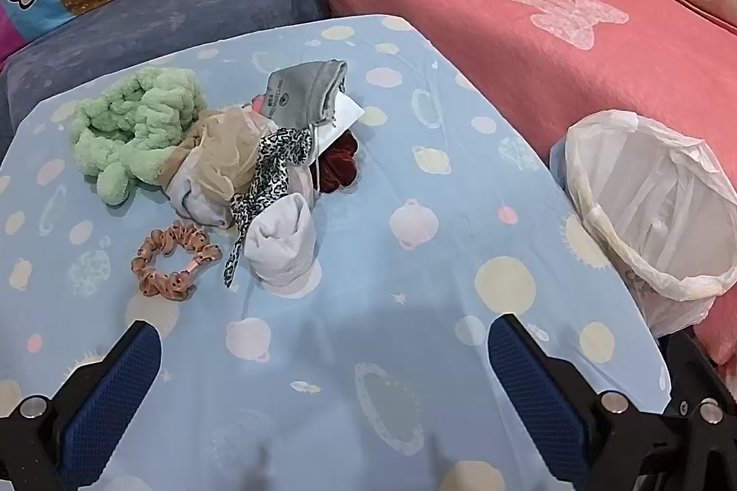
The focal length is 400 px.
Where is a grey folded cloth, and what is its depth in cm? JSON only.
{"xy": [309, 91], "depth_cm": 35.2}
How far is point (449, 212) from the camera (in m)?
0.343
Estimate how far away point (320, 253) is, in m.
0.328
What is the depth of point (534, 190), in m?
0.350
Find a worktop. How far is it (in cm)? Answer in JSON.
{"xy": [320, 366], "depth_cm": 26.7}
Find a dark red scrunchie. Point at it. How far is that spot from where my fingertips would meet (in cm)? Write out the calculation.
Where the fingertips would meet: at (320, 306), depth: about 13.1 cm
Dark red scrunchie: at (340, 169), depth: about 35.1 cm
Ahead = object depth - fingertip depth = 35.1 - 13.1 = 22.0 cm
Right of the fingertips: about 1.7 cm
Down from the fingertips: about -6.4 cm
Distance = sqrt(ahead^2 + right^2 + down^2) = sqrt(22.0^2 + 1.7^2 + (-6.4)^2) = 23.0 cm
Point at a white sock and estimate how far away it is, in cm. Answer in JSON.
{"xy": [283, 238], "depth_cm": 28.6}
